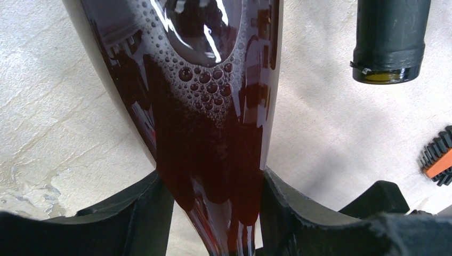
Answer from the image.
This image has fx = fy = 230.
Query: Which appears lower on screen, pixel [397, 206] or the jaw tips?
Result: pixel [397, 206]
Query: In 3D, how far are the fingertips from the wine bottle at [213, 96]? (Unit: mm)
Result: about 77 mm
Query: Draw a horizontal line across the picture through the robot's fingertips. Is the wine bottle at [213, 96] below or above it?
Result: above
